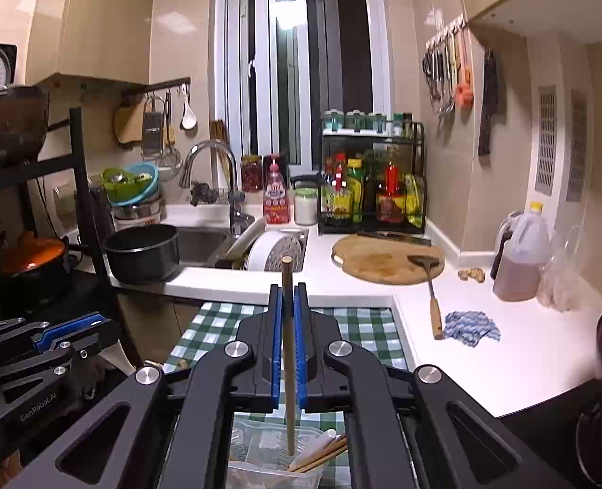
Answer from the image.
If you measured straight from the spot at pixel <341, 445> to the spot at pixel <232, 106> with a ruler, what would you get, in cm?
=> 132.6
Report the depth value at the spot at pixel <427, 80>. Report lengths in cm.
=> 83.3
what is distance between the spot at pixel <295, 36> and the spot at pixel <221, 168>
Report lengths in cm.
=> 69.8
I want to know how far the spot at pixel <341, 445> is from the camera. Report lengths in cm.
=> 19.2
